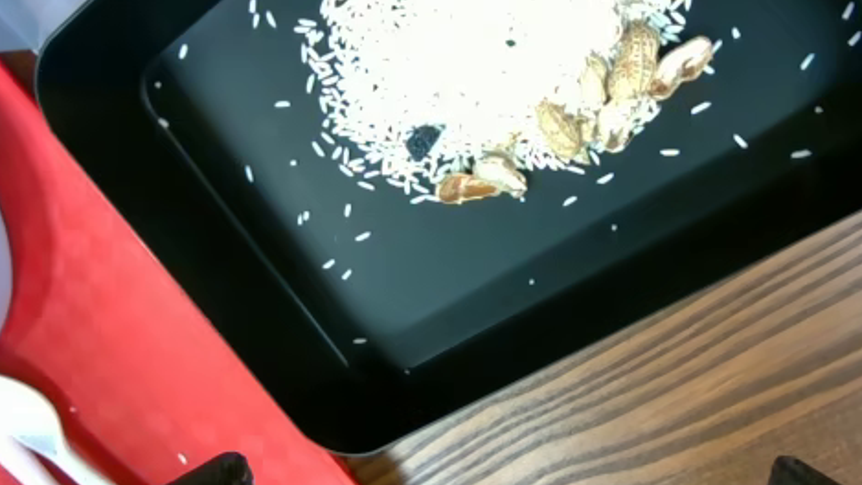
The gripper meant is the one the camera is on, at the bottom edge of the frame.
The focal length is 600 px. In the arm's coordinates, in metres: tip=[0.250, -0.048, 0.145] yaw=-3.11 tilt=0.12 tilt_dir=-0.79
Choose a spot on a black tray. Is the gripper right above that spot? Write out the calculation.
Black tray: at (693, 212)
Where the gripper would land: (541, 225)
Offset right in the picture ≈ 0.058 m
Offset up in the picture ≈ 0.007 m
Picture right, in the arm's axes = (cos(yaw), sin(yaw)) = (cos(-3.11), sin(-3.11)) = (-1.000, -0.032)
Picture up, in the arm's axes = (-sin(yaw), cos(yaw)) = (0.032, -1.000)
Move = offset right × picture right + offset up × picture up = 0.058 × (-1.000, -0.032) + 0.007 × (0.032, -1.000) = (-0.058, -0.009) m
Goal = tip + move = (0.250, -0.048) + (-0.058, -0.009) = (0.192, -0.057) m
Distance to move = √((-0.058)² + (-0.009)²) = 0.059 m
Lined up (within 0.02 m)? 0.059 ≥ 0.02, so no
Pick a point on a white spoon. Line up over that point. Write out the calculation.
White spoon: at (11, 403)
Where the gripper would land: (541, 225)
Offset right in the picture ≈ -0.257 m
Offset up in the picture ≈ -0.097 m
Picture right, in the arm's axes = (cos(yaw), sin(yaw)) = (cos(-3.11), sin(-3.11)) = (-1.000, -0.032)
Picture up, in the arm's axes = (-sin(yaw), cos(yaw)) = (0.032, -1.000)
Move = offset right × picture right + offset up × picture up = -0.257 × (-1.000, -0.032) + (-0.097) × (0.032, -1.000) = (0.254, 0.105) m
Goal = tip + move = (0.250, -0.048) + (0.254, 0.105) = (0.504, 0.057) m
Distance to move = √(0.254² + 0.105²) = 0.275 m
Lined up before moving (within 0.02 m)? 0.275 ≥ 0.02, so no
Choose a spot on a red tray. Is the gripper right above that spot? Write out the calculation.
Red tray: at (111, 340)
Where the gripper would land: (541, 225)
Offset right in the picture ≈ -0.203 m
Offset up in the picture ≈ -0.064 m
Picture right, in the arm's axes = (cos(yaw), sin(yaw)) = (cos(-3.11), sin(-3.11)) = (-1.000, -0.032)
Picture up, in the arm's axes = (-sin(yaw), cos(yaw)) = (0.032, -1.000)
Move = offset right × picture right + offset up × picture up = -0.203 × (-1.000, -0.032) + (-0.064) × (0.032, -1.000) = (0.201, 0.070) m
Goal = tip + move = (0.250, -0.048) + (0.201, 0.070) = (0.451, 0.022) m
Distance to move = √(0.201² + 0.070²) = 0.213 m
Lined up (within 0.02 m)? 0.213 ≥ 0.02, so no
